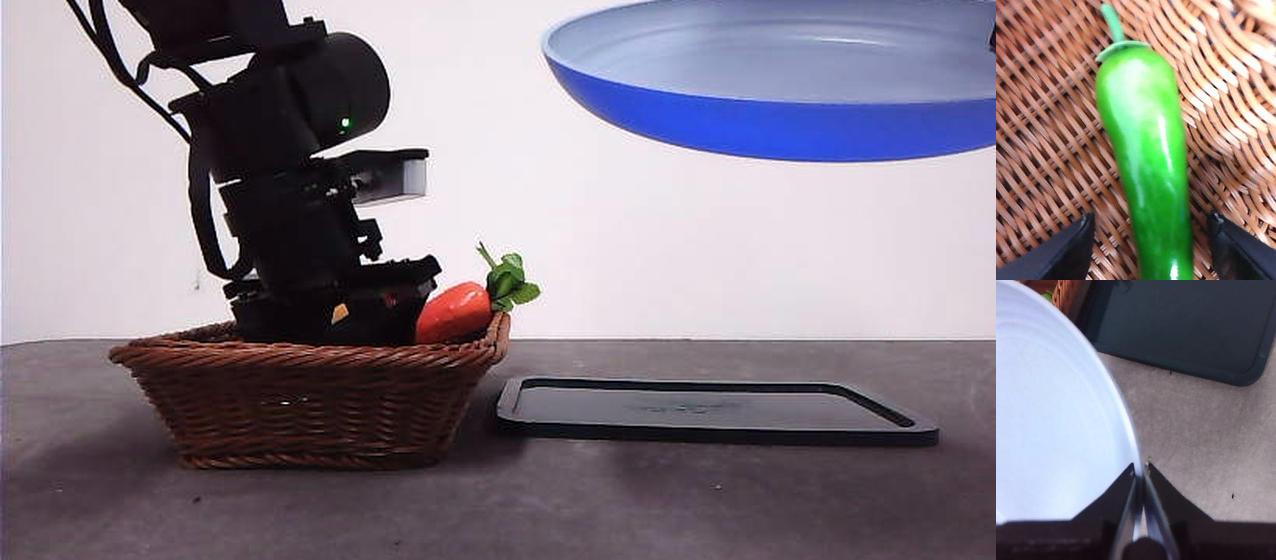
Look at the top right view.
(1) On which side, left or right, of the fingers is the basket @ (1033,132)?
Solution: left
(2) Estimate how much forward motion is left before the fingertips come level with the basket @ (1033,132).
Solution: 3.2 centimetres
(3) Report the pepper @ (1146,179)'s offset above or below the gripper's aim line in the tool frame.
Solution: up: 2.3 centimetres
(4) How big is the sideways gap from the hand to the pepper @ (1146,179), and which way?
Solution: left: 0.3 centimetres
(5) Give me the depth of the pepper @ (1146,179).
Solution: 11.6 centimetres
